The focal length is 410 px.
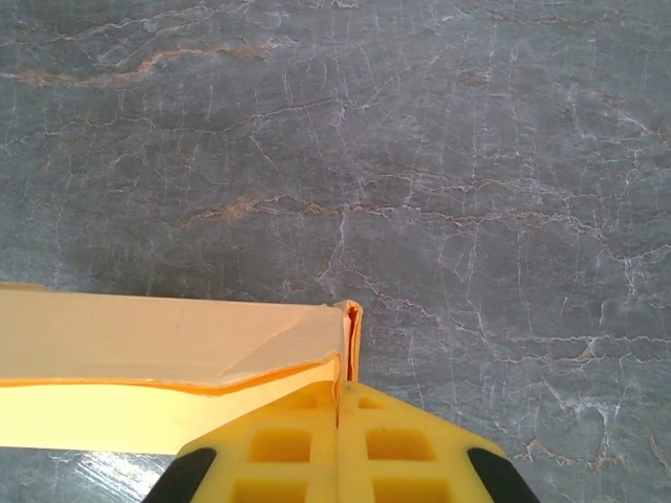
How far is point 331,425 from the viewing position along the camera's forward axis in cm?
7.0

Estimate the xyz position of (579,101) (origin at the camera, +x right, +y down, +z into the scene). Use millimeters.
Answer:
(131, -81, 222)

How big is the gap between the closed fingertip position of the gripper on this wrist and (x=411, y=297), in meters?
0.125

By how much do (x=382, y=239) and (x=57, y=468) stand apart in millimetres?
210

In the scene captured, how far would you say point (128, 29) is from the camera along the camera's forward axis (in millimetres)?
259

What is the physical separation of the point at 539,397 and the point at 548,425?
0.044 ft

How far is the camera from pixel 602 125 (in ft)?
0.718

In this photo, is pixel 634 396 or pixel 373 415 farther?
pixel 634 396

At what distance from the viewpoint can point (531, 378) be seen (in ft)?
0.655

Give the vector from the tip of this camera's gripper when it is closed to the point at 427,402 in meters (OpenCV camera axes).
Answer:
(0.043, 0.042, 0.109)

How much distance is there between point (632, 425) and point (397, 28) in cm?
24.3

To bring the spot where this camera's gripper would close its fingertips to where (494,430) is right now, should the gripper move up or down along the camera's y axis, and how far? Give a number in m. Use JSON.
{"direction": "down", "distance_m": 0.053}

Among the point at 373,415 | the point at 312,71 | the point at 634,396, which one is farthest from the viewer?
the point at 312,71

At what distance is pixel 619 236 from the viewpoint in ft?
0.681

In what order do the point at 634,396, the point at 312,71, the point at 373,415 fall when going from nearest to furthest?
the point at 373,415 → the point at 634,396 → the point at 312,71

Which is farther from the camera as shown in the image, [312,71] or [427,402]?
[312,71]

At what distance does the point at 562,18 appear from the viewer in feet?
0.761

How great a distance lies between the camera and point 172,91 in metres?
0.248

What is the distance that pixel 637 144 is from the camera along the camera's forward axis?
21.5cm

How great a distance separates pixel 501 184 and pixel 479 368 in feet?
0.316

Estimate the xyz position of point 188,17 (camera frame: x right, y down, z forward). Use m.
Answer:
(-0.096, -0.146, 0.257)

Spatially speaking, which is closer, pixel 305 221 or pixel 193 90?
pixel 305 221

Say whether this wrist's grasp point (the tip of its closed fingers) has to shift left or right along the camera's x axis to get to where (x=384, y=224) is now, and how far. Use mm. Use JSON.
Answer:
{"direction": "right", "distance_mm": 24}

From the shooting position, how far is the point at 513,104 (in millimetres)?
226

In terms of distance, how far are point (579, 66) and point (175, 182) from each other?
23.7 cm

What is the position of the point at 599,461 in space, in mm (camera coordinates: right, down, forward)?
(122, 100, 190)

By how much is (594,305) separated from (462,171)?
0.095 m
